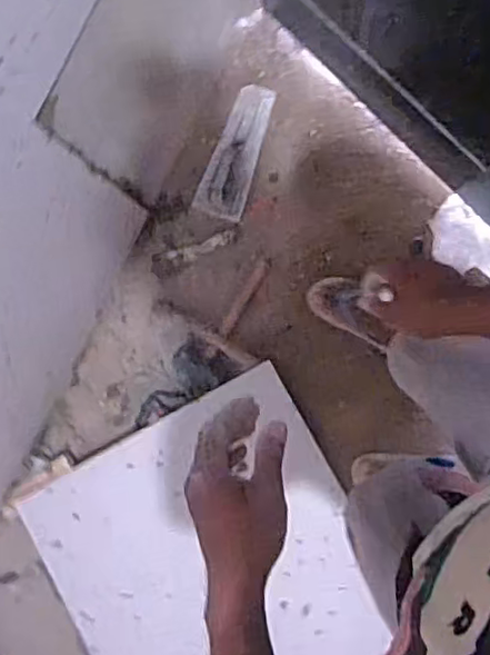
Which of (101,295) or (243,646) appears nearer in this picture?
(243,646)

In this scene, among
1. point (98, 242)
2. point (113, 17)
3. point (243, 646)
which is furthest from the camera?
point (98, 242)

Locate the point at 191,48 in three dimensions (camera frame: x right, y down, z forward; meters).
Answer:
(-0.107, -0.559, 1.343)

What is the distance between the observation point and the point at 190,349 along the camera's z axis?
1527mm

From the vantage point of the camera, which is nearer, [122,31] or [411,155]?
[122,31]

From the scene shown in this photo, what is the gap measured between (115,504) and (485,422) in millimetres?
925

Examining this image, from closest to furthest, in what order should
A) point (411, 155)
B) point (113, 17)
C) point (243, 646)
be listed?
point (243, 646) < point (113, 17) < point (411, 155)

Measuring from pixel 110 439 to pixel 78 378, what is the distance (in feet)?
0.50

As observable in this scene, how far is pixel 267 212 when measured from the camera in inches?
59.93

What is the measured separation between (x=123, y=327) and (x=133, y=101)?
499mm

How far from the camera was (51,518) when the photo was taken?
4.869 ft

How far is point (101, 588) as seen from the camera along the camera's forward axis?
4.862 ft

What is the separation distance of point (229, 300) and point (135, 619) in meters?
0.68

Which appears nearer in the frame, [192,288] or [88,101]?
[88,101]

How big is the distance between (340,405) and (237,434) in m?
0.89

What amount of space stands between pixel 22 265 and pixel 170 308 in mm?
499

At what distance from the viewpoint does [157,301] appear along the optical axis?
1.53 meters

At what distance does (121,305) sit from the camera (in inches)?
60.52

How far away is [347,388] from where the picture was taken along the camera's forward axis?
56.25 inches

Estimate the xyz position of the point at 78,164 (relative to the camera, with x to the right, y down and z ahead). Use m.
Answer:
(-0.267, -0.262, 1.085)

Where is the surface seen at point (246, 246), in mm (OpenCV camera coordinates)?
(2, -180, 1509)

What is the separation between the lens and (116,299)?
1.53m

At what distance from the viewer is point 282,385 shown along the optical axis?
1.46 meters
